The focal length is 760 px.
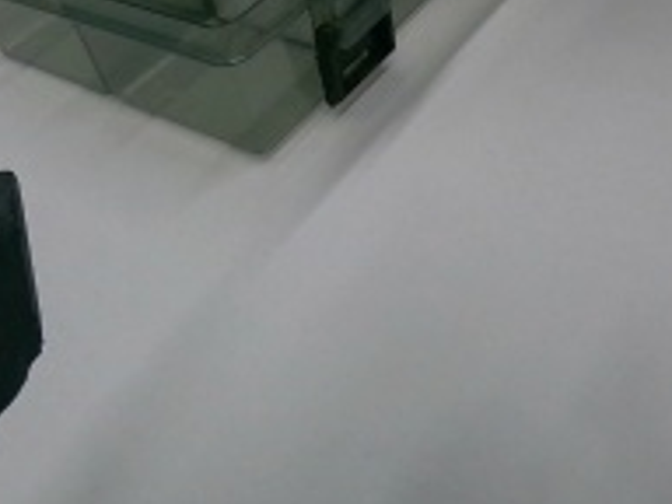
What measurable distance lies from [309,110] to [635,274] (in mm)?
96

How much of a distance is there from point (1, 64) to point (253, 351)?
0.162 metres

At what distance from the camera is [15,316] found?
0.089 meters

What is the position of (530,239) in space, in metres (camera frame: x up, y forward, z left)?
(0.003, 0.169, -0.043)

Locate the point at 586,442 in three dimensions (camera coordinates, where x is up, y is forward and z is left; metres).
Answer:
(-0.034, 0.137, -0.045)

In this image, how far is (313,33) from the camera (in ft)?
0.628

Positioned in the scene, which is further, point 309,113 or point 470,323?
point 309,113

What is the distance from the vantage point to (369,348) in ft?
0.518

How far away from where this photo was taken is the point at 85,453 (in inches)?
6.03

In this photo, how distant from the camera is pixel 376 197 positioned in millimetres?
186

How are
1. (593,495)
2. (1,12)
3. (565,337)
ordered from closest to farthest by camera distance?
1. (593,495)
2. (565,337)
3. (1,12)

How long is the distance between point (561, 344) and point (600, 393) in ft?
0.041

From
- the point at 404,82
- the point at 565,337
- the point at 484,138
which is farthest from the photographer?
the point at 404,82

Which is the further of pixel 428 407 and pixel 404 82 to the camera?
pixel 404 82

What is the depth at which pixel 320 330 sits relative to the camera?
0.163m

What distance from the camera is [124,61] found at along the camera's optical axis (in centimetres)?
21.1

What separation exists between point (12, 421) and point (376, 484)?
3.15 inches

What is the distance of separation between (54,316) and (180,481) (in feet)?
0.188

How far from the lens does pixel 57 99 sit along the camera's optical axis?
23.9cm

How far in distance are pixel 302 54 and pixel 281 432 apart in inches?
3.82

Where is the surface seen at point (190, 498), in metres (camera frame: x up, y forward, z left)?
(-0.046, 0.143, 0.027)

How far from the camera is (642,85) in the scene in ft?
0.641

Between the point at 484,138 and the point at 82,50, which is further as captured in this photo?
the point at 82,50
